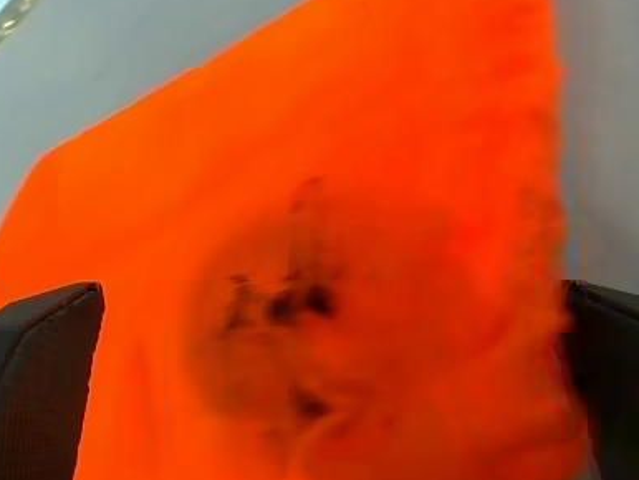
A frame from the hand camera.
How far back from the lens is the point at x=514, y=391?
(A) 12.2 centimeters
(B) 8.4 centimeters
(B)
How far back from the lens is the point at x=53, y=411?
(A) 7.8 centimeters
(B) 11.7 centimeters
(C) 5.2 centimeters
(A)
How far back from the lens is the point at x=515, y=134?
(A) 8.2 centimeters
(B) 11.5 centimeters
(B)
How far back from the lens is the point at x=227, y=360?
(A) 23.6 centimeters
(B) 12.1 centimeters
(B)
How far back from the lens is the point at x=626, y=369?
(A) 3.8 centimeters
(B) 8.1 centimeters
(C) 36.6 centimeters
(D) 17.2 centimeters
(B)
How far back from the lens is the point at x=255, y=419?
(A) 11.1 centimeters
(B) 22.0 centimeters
(A)
